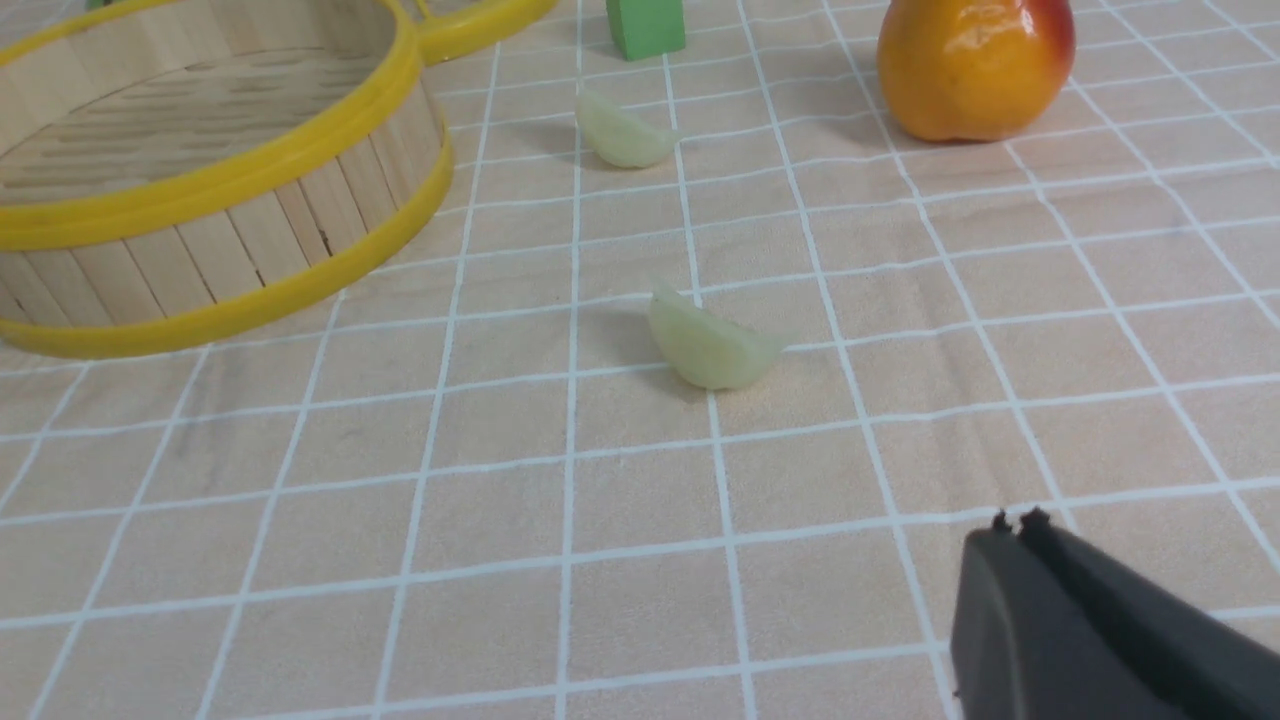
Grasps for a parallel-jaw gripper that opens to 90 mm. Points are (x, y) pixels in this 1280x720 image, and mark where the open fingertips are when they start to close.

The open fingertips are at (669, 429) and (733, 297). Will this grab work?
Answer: Yes

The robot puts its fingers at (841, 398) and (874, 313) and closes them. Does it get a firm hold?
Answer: No

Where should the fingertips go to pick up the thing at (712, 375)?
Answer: [[666, 429], [726, 292]]

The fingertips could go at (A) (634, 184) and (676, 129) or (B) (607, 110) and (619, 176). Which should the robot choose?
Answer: B

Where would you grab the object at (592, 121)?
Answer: [[557, 135], [691, 150]]

